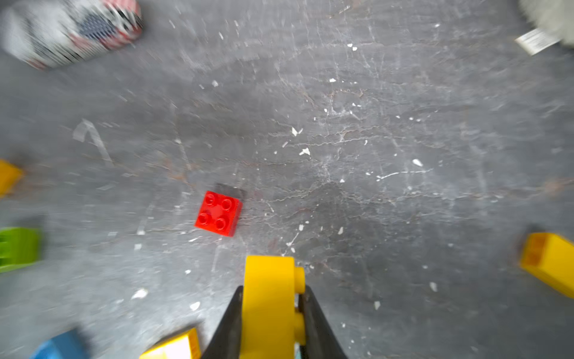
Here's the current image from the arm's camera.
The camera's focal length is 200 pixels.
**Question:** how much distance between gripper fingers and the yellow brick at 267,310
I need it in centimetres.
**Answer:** 2.0 cm.

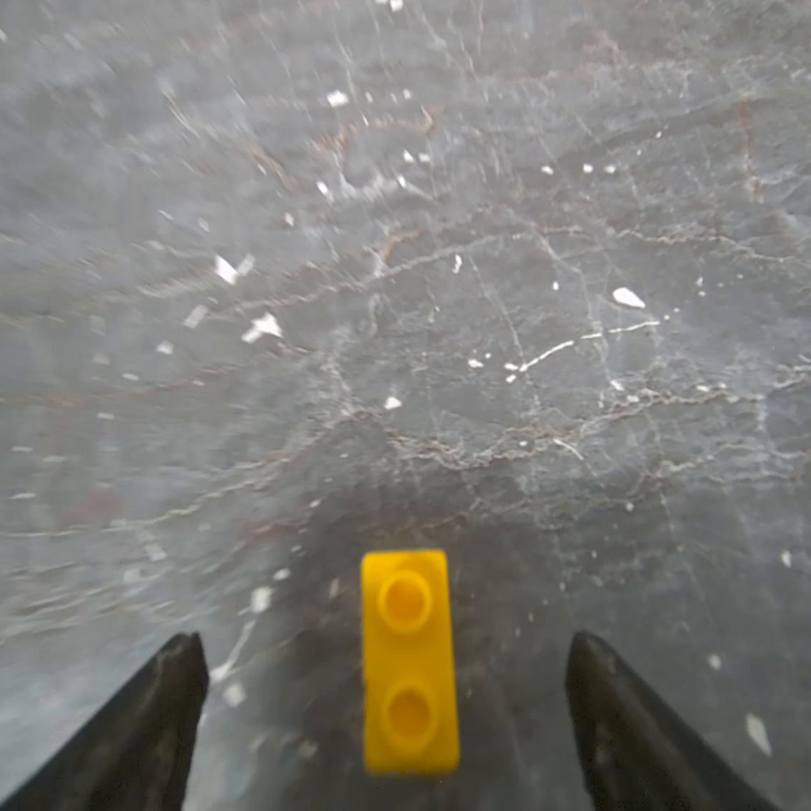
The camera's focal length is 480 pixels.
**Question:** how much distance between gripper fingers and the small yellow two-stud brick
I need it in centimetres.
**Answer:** 1.3 cm.

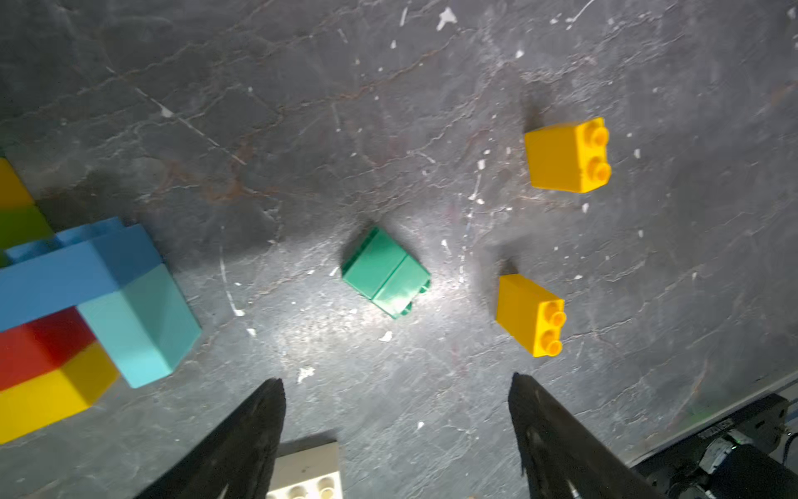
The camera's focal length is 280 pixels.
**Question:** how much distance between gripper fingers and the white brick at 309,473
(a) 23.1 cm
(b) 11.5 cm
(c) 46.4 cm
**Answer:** b

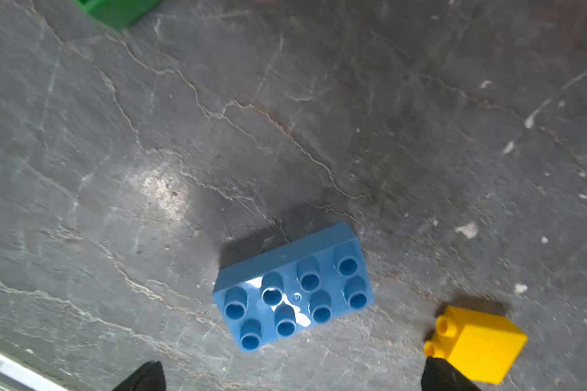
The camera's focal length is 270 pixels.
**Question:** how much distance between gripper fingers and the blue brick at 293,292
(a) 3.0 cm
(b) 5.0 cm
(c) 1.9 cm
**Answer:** a

